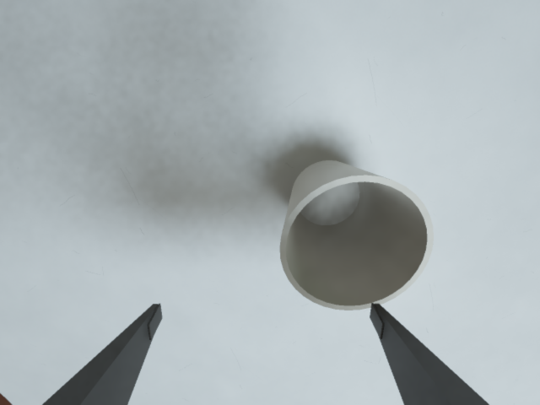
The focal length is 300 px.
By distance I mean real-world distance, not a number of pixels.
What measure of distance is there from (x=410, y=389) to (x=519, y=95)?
199 millimetres

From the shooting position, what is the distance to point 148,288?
25.1 cm

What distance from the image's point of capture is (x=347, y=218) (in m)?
0.222

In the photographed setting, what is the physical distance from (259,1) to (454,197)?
0.190 m

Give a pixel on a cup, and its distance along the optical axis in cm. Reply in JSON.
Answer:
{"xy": [353, 237], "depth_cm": 20.3}

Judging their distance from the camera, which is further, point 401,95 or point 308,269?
point 401,95

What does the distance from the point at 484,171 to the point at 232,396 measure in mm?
302

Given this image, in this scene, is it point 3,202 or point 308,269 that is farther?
point 3,202

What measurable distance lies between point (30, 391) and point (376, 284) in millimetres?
356

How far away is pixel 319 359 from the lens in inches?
10.95

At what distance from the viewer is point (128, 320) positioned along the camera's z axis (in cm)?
26.3

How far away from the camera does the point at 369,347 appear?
27.3cm

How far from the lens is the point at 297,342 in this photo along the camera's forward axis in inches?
10.68

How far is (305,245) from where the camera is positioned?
19.0 cm

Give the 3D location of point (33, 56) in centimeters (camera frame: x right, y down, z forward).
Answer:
(-15.1, -9.3, 18.8)

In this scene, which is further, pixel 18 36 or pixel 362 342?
pixel 362 342

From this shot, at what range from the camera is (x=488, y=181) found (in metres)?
0.216

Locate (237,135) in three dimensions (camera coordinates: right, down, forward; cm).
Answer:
(-2.3, -4.7, 20.5)
